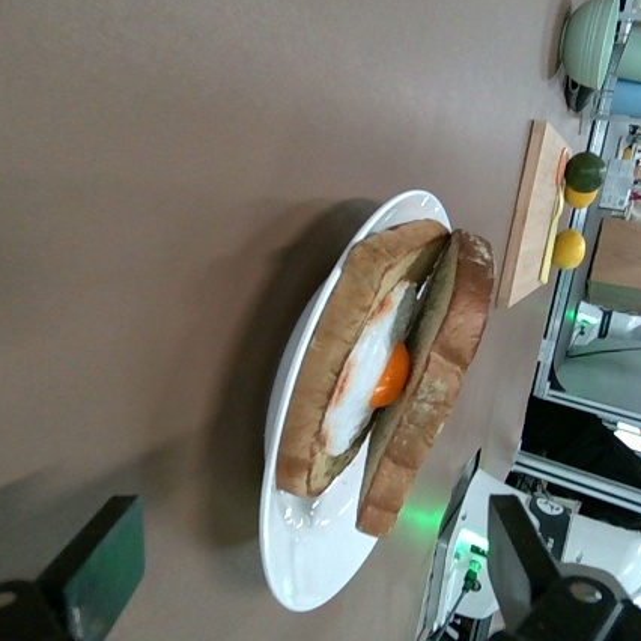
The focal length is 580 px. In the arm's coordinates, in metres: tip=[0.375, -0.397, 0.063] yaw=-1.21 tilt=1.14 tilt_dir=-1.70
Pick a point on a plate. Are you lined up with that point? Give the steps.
Plate: at (313, 546)
Spot straight below the gripper: (128, 426)
Gap right in the picture ≈ 0.070 m
Gap up in the picture ≈ -0.138 m
Picture right, in the arm's axes = (cos(yaw), sin(yaw)) = (cos(-1.21), sin(-1.21)) = (0.353, -0.936)
Picture up, in the arm's axes = (-sin(yaw), cos(yaw)) = (0.936, 0.353)
Move = gap right · picture right + gap up · picture up = 0.070 · (0.353, -0.936) + (-0.138) · (0.936, 0.353) = (-0.104, -0.114) m
Target = tip + move = (0.375, -0.397) + (-0.104, -0.114) = (0.271, -0.511) m
Distance to move = √((-0.104)² + (-0.114)²) = 0.154 m
Lined up (within 0.02 m)? 0.154 ≥ 0.02, so no
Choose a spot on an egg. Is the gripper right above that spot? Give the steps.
Egg: at (387, 325)
Spot straight below the gripper: (128, 426)
Gap right in the picture ≈ 0.104 m
Gap up in the picture ≈ -0.009 m (as if seen from straight overhead; perspective puts the point's pixel above the landing spot)
Picture right, in the arm's axes = (cos(yaw), sin(yaw)) = (cos(-1.21), sin(-1.21)) = (0.353, -0.936)
Picture up, in the arm's axes = (-sin(yaw), cos(yaw)) = (0.936, 0.353)
Move = gap right · picture right + gap up · picture up = 0.104 · (0.353, -0.936) + (-0.009) · (0.936, 0.353) = (0.028, -0.101) m
Target = tip + move = (0.375, -0.397) + (0.028, -0.101) = (0.403, -0.498) m
Distance to move = √(0.028² + (-0.101)²) = 0.105 m
Lined up (within 0.02 m)? 0.105 ≥ 0.02, so no
